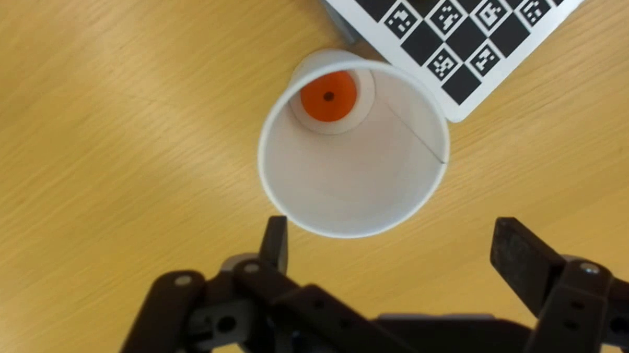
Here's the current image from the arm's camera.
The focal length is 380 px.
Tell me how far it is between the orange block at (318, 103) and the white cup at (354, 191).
That's roughly 78 mm.
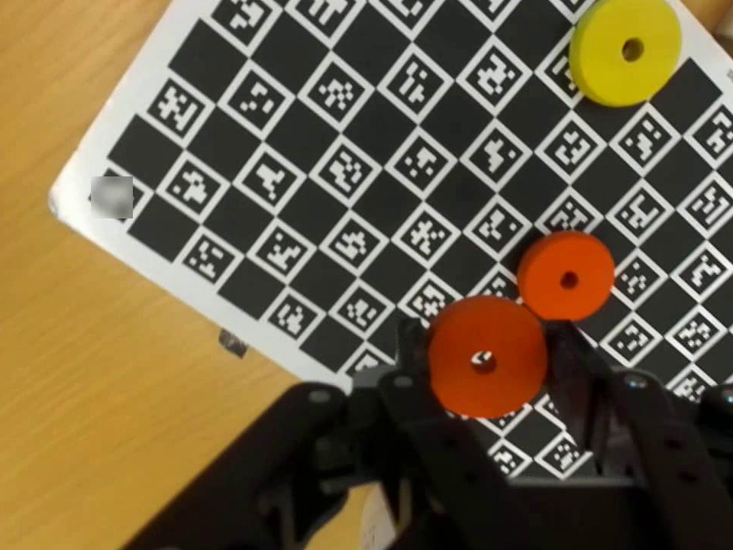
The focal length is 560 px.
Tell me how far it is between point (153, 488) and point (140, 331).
That's roughly 91 mm.
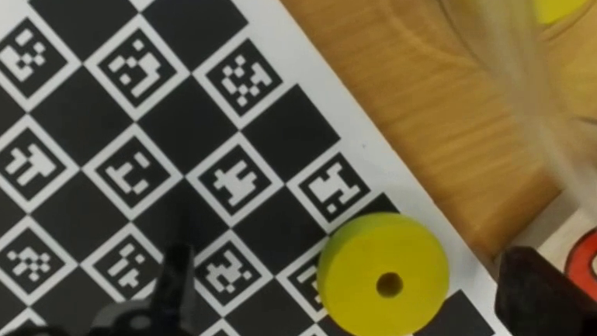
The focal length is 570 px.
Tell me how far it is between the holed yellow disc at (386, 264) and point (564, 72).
That's roughly 73 mm.
